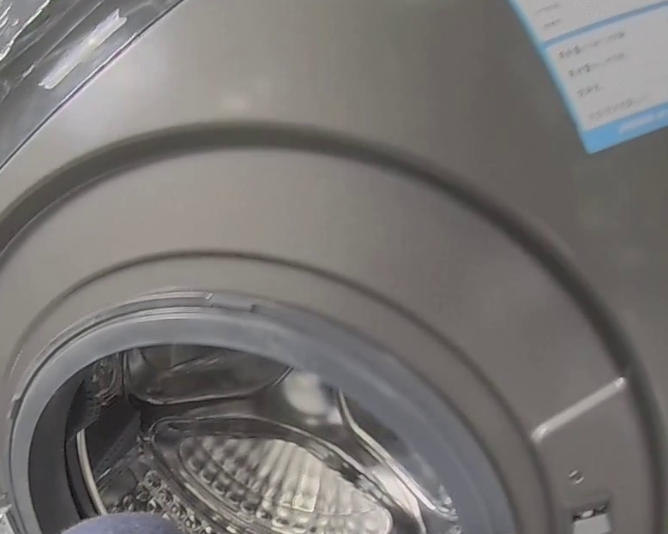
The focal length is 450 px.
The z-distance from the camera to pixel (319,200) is 177mm.
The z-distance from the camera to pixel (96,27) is 168mm.
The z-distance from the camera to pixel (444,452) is 179mm.
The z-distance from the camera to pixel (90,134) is 178mm.
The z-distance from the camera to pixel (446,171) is 165mm.
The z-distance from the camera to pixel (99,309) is 200mm.
